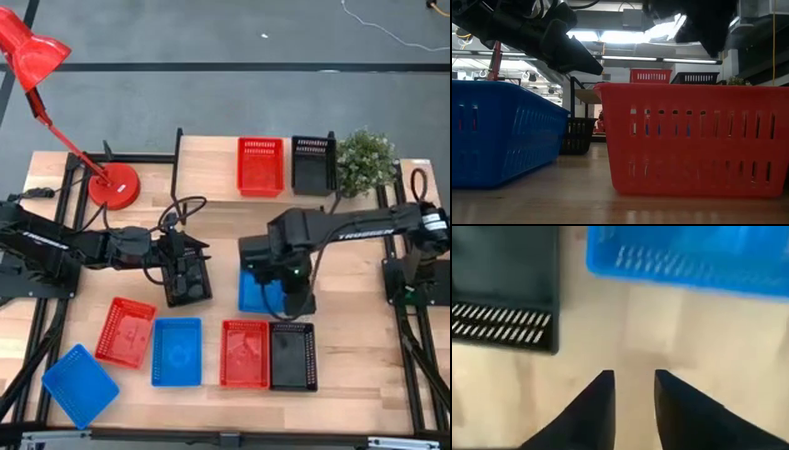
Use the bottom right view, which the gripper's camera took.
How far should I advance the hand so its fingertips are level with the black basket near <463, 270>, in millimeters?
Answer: 180 millimeters.
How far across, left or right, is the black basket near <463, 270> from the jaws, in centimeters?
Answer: 15 centimeters left.
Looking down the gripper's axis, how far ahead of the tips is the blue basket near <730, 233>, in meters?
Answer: 0.14 meters.
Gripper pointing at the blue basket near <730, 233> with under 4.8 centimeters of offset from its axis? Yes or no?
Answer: No.
